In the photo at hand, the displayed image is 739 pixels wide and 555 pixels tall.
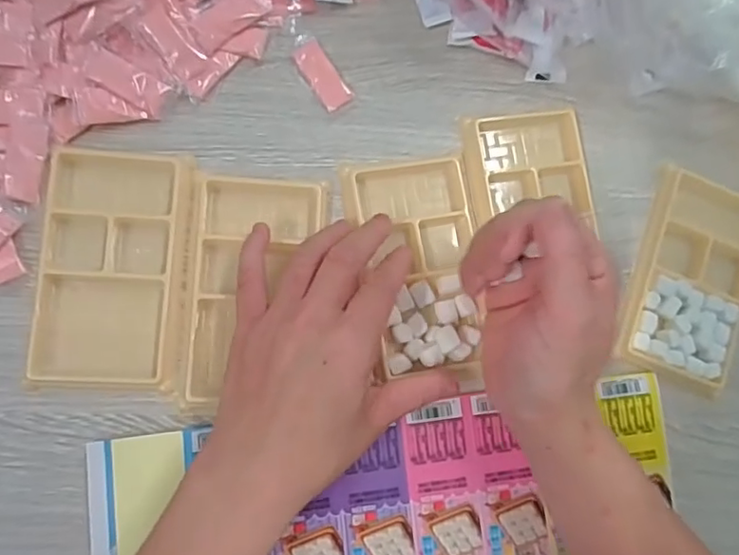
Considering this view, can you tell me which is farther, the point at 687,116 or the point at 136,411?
the point at 687,116

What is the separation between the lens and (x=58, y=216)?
32.6 cm

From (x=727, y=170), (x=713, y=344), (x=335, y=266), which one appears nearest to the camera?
(x=335, y=266)

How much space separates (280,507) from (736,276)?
0.323m

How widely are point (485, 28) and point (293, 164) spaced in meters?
0.154

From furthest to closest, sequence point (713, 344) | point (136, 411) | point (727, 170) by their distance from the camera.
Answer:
point (727, 170), point (713, 344), point (136, 411)

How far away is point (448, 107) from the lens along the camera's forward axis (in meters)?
0.380

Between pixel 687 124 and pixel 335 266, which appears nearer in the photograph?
pixel 335 266

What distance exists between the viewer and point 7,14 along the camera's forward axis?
0.328m

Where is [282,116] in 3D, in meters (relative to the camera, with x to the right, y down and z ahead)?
(-0.054, -0.099, 0.363)

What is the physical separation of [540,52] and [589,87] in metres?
0.040

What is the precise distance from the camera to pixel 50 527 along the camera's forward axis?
1.023ft

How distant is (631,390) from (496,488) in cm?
10.4

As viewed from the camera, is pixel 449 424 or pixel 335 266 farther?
pixel 449 424

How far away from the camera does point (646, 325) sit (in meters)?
0.367

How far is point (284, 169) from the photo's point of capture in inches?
14.14

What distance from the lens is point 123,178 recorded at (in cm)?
34.0

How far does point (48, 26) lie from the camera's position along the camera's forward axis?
13.11 inches

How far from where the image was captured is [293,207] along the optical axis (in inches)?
13.99

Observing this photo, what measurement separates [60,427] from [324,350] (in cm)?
16.2

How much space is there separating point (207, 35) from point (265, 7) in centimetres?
4.1

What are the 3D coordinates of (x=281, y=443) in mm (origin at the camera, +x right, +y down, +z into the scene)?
(-40, 75, 264)

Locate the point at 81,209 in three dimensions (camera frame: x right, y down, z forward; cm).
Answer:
(-16.1, -3.8, 32.9)
